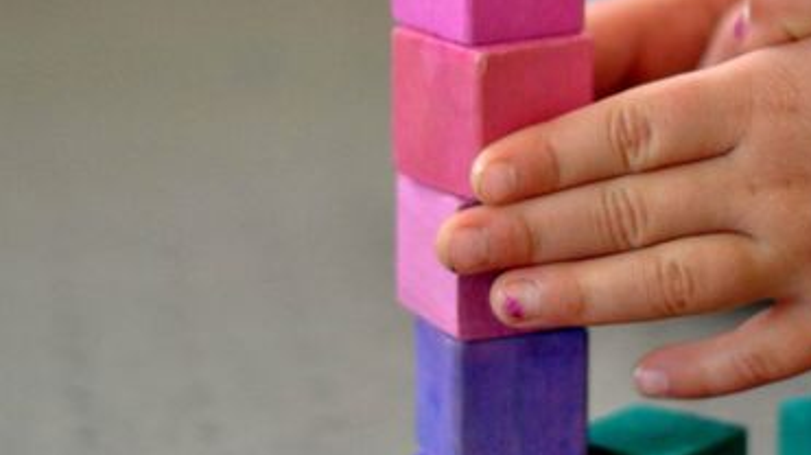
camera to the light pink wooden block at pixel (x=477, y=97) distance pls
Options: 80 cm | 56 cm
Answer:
56 cm
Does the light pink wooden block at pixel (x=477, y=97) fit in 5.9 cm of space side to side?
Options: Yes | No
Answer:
Yes
